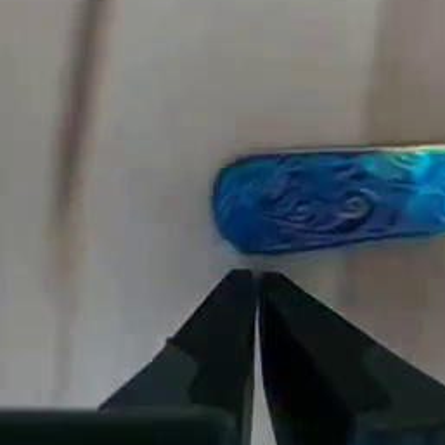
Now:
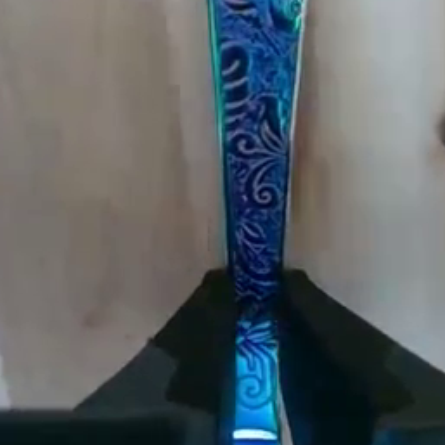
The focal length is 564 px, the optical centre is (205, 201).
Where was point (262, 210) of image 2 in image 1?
moved
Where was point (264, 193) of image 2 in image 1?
moved
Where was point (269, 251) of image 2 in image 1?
moved
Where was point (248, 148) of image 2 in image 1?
moved
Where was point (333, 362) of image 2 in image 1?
on the gripper
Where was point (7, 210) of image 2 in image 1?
out of view
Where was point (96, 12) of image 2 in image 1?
out of view
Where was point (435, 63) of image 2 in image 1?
out of view
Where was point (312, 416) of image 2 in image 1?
on the gripper
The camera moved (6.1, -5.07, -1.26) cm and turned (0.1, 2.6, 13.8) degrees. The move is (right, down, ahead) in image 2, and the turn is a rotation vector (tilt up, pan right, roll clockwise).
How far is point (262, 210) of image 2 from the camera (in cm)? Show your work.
Same point in image 1: it moved, so can't triangulate
Depth by eye ≈ 9.5 cm
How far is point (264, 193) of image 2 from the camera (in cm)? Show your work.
Same point in image 1: it moved, so can't triangulate
Depth by eye ≈ 9.4 cm
